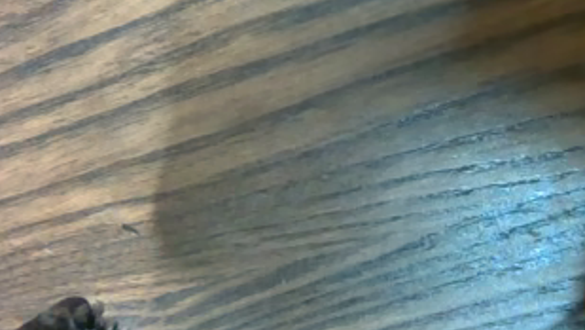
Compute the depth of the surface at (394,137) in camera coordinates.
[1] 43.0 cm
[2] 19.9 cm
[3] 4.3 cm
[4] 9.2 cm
[4]
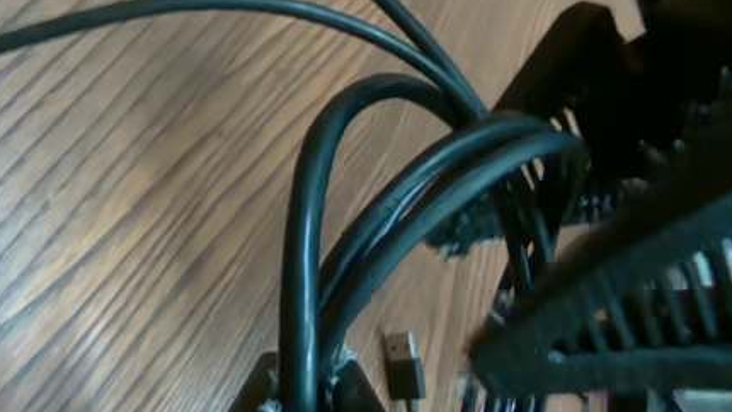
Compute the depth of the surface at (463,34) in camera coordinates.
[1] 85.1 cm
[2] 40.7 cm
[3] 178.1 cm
[2]
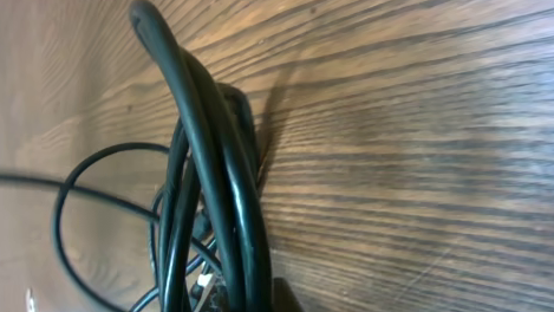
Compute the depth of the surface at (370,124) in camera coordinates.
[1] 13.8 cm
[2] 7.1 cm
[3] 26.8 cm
[1]
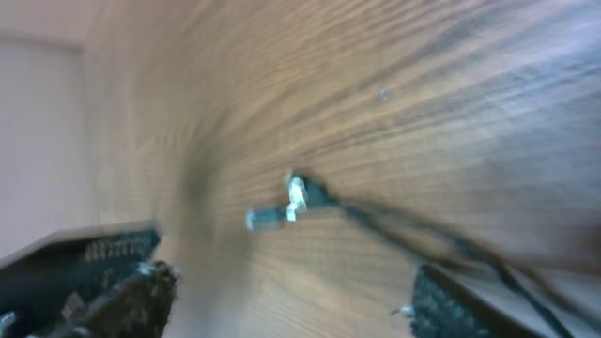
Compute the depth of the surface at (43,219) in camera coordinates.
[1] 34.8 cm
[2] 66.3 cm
[2]
